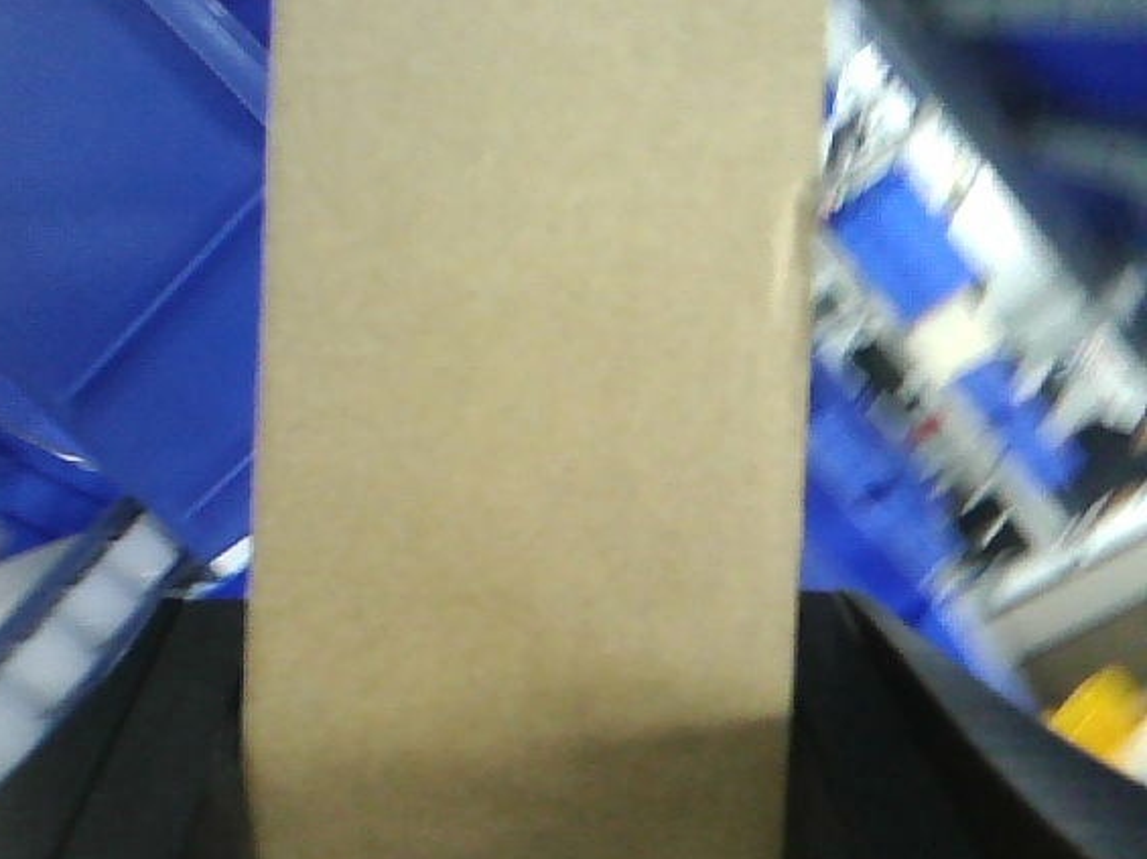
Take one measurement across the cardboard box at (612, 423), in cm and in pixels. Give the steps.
Actual size ≈ 5.0 cm
Edge pixels: (260, 407), (805, 432)
Size in the image = √((805 − 260)² + (432 − 407)²) = 546 px
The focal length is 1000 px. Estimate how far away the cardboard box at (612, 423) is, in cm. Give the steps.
Depth = focal length × actual size / size in the image = 1000 × 5.0 / 546 = 9.2 cm
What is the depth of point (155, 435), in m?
0.42
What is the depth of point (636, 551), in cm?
8.8
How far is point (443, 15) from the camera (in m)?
0.09
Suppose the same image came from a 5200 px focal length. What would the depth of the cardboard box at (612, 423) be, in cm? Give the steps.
Depth = focal length × actual size / size in the image = 5200 × 5.0 / 546 = 47.6 cm
